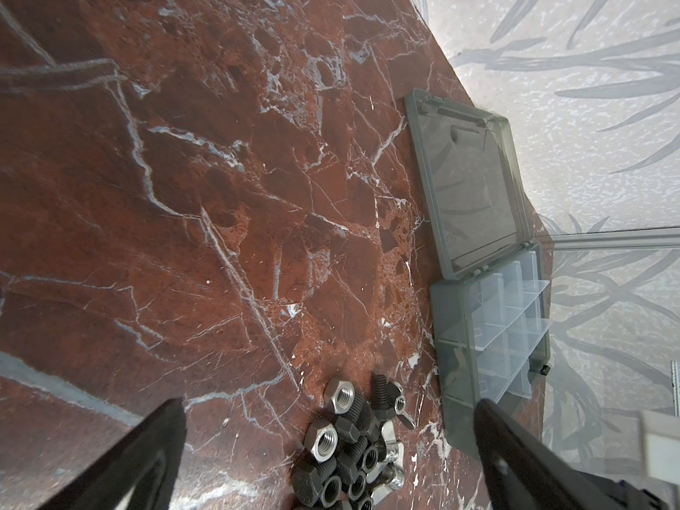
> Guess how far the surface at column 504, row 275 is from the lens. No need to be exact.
37 centimeters
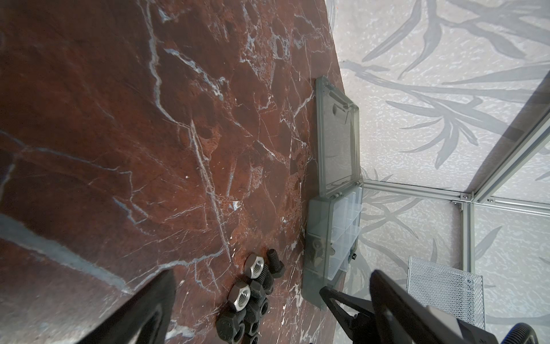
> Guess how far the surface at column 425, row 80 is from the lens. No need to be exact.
44 centimeters
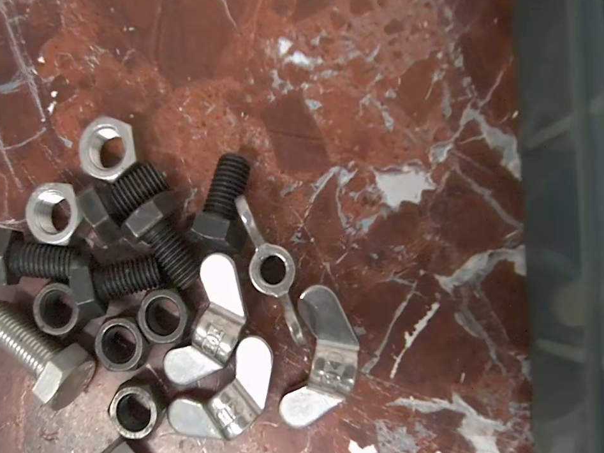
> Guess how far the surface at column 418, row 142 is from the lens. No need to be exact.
18 centimeters
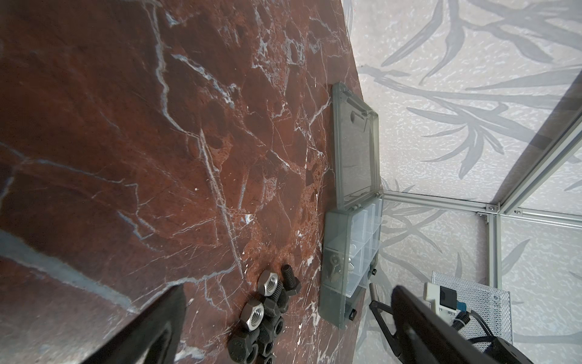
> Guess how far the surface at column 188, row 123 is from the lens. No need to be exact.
15 centimeters
